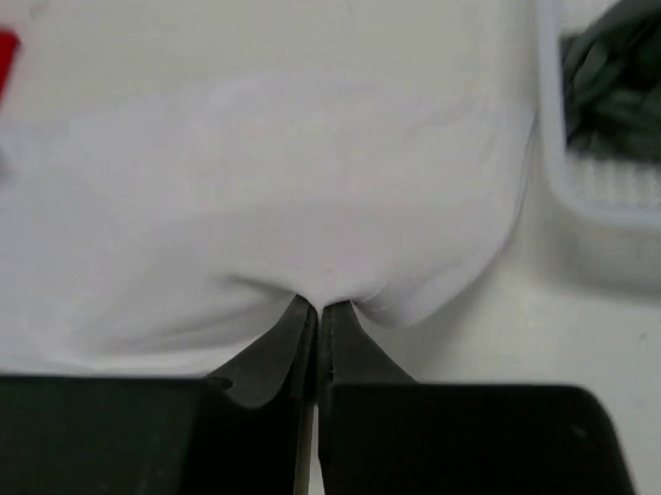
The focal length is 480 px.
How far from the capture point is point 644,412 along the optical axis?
334 millimetres

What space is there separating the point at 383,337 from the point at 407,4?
1.121 ft

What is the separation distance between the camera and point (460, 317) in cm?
37.8

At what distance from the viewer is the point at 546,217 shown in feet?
1.283

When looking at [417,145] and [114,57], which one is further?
[114,57]

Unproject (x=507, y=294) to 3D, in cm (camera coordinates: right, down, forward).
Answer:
(14.2, 3.8, 37.7)

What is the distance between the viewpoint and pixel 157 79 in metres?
0.512

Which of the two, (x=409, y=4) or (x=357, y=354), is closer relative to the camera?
(x=357, y=354)

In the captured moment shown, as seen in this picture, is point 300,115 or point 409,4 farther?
point 409,4

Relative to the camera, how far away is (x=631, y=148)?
371mm

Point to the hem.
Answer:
[260, 226]

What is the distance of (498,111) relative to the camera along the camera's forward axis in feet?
1.410

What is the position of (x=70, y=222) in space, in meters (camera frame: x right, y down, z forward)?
(-0.220, -0.021, 0.407)

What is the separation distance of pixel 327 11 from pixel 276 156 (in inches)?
7.60

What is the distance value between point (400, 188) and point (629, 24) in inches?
7.95

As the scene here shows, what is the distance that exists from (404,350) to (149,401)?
35.9cm

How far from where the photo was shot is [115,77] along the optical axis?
523 mm

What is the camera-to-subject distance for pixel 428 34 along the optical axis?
1.543 ft
